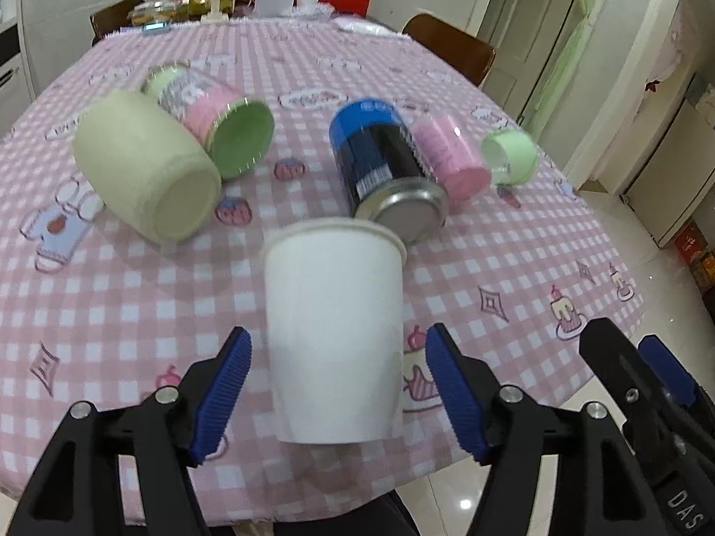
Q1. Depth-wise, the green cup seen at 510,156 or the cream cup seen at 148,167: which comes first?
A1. cream cup

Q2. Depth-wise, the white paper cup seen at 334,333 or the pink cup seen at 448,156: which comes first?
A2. white paper cup

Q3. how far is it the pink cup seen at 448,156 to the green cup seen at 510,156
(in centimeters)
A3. 9.9

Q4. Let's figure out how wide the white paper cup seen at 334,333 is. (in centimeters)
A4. 5.8

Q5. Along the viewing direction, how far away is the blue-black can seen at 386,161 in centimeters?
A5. 18.9

